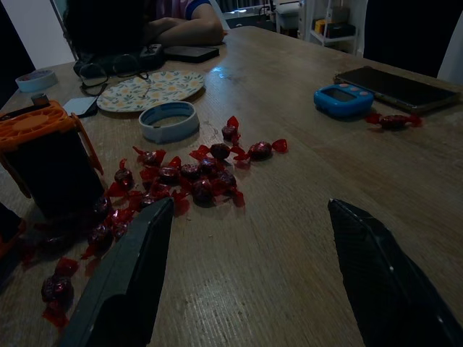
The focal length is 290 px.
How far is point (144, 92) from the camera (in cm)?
50.2
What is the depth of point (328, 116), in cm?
36.8
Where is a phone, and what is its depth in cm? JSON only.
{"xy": [415, 97], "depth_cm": 36.2}
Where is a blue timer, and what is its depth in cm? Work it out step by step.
Location: (341, 100)
Edges: (314, 100), (372, 100)
Span in pixels = 372 - 314 = 58 px
Actual span ≈ 7.0 cm
Distance = focal length * actual span / span in pixels = 290 * 7.0 / 58 = 35.0 cm
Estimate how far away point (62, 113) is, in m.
0.246
